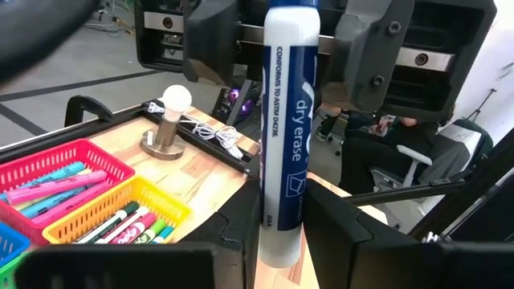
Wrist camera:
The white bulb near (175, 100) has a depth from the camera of 0.53 meters.
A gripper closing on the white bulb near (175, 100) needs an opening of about 0.07 meters.
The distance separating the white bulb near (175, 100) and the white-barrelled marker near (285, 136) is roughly 0.49 meters.
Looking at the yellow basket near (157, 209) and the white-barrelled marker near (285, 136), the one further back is the yellow basket.
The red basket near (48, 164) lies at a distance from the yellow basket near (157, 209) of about 0.17 meters.
